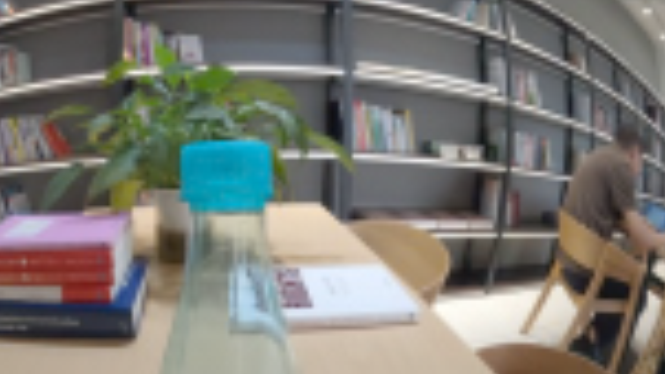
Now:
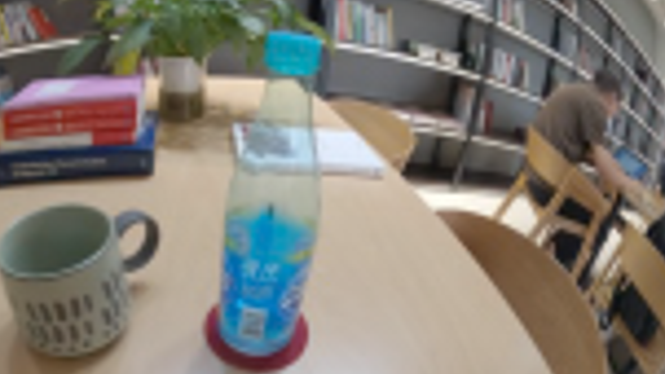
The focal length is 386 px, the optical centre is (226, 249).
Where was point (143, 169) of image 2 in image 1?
[123, 332]
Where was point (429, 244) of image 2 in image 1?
out of view
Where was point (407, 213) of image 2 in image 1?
[448, 367]
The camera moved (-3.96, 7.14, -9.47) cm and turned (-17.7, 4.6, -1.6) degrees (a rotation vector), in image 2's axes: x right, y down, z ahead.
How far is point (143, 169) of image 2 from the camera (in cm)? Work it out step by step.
Same point in image 1: (123, 332)
Lens distortion: small
Without the rotation = (123, 332) rotated by (17.7, -4.6, 1.6) degrees = (90, 209)
Parallax in x = 90 - 143 = -53 px
Pixels from centre = 90 - 226 = -136 px
Depth = (focal length * move right - pixels from centre * move ahead) / parallax = (386 * (-3.96) - (-136) * (-9.47)) / (-53) = (-1528.56 - 1287.92) / (-53) = -2816.48 / (-53) = 53.1 cm
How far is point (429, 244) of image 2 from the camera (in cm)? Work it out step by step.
Same point in image 1: out of view, so can't triangulate
Depth by eye ≈ 42.9 cm
